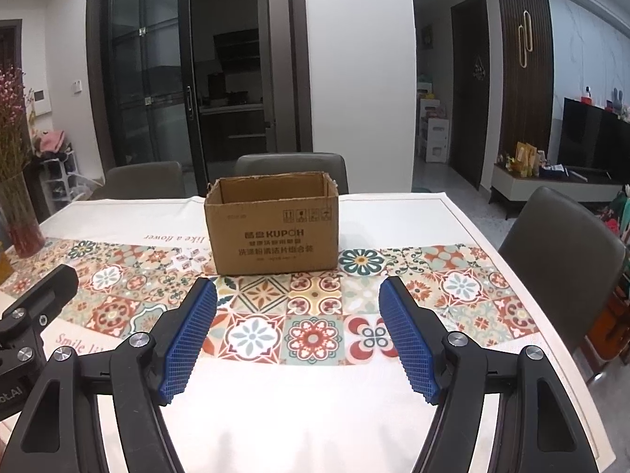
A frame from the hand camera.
is the cardboard box at x=268, y=225 thinner than 20 inches across
Yes or no? -> yes
Work out how far the cardboard box at x=268, y=225 is from the camera's viewpoint. -> 19.3 inches
